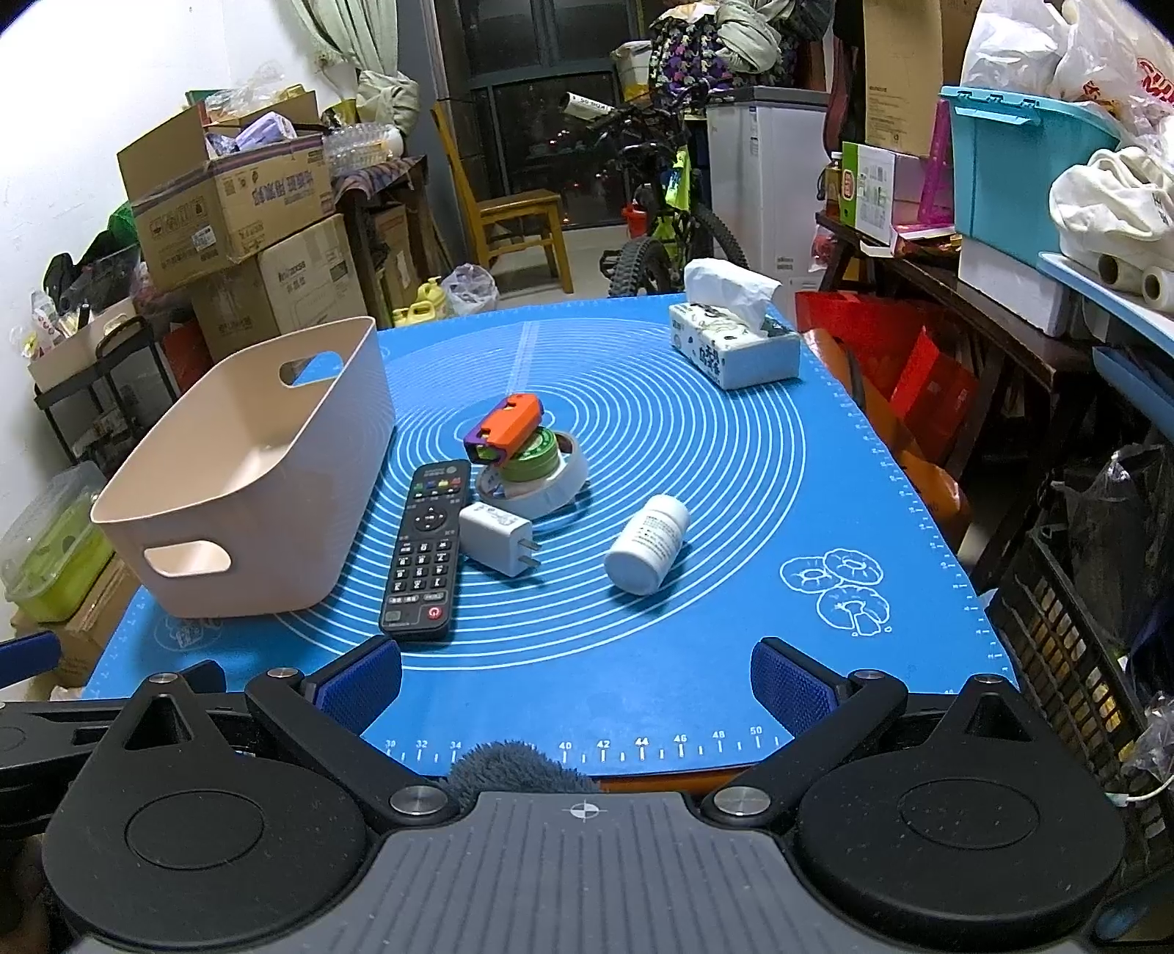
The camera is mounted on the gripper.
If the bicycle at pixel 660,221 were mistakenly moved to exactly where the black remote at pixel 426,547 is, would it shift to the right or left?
left

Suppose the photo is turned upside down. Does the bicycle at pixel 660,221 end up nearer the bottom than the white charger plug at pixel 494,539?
yes

